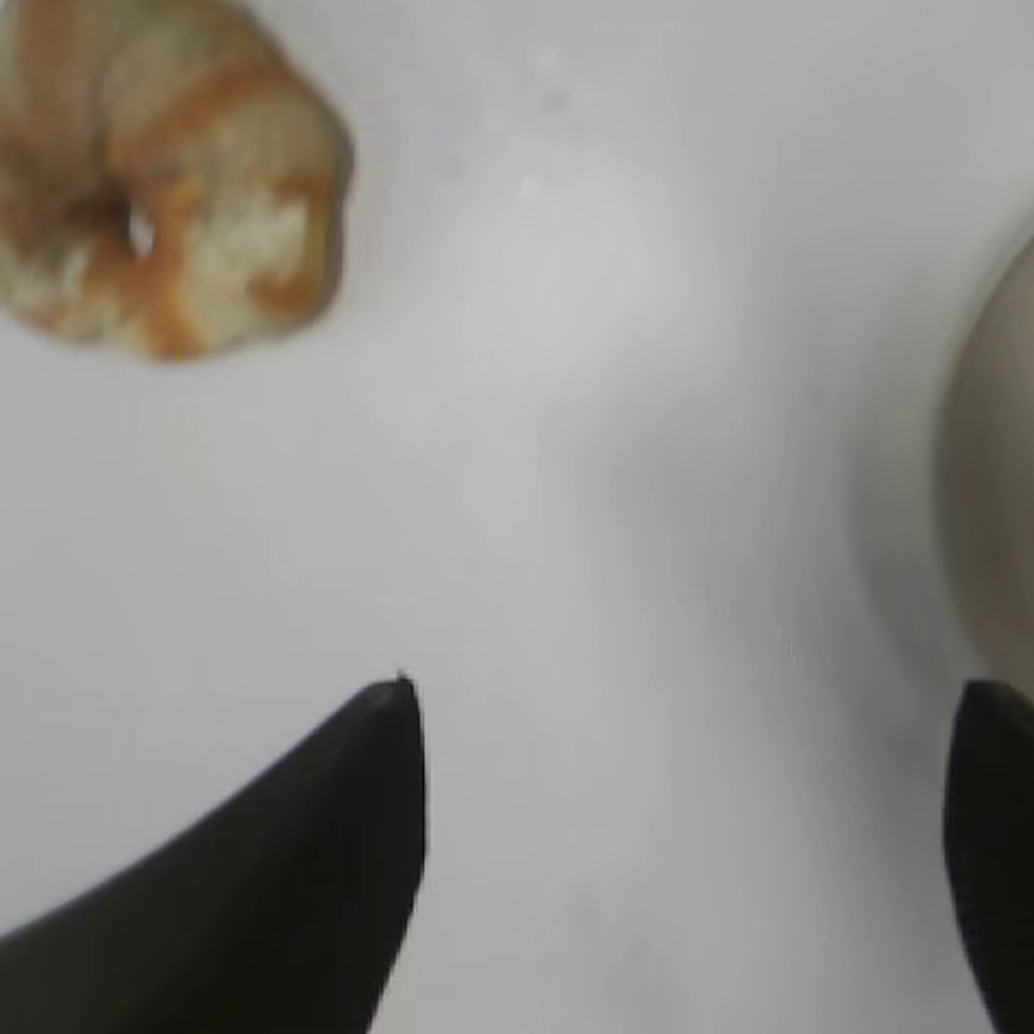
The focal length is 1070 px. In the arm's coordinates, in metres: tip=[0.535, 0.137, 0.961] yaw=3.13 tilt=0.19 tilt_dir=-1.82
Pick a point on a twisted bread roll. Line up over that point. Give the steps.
Twisted bread roll: pixel (118, 103)
Where the gripper would land: (642, 458)
Error right in the image: about -0.129 m
Error up in the image: about 0.094 m
Image right, in the arm's axes = (cos(yaw), sin(yaw)) = (cos(3.13), sin(3.13)) = (-1.000, 0.012)
Image up, in the arm's axes = (-sin(yaw), cos(yaw)) = (-0.012, -1.000)
Move = error right * image right + error up * image up = -0.129 * (-1.000, 0.012) + 0.094 * (-0.012, -1.000) = (0.128, -0.096) m
Target = tip + move = (0.535, 0.137) + (0.128, -0.096) = (0.663, 0.041) m
Distance to move = sqrt(0.128^2 + (-0.096)^2) = 0.160 m
Lined up already (within 0.02 m)? 0.160 >= 0.02, so no
